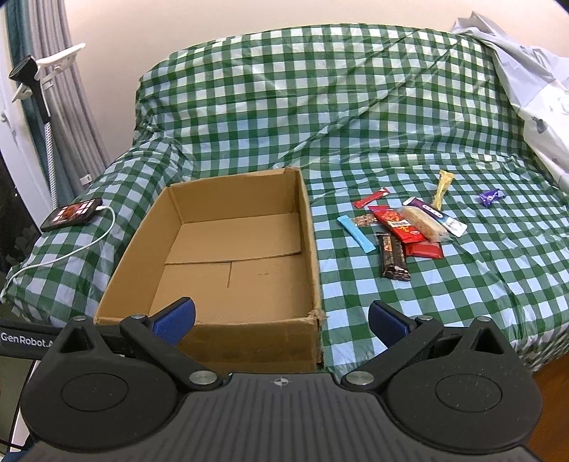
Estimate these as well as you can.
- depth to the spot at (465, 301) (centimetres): 35
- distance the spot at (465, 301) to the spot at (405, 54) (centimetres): 71
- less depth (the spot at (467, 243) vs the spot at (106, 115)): spot at (467, 243)
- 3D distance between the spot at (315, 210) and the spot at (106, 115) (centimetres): 100
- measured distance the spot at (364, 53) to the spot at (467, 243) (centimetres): 59
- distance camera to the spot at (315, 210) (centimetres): 61
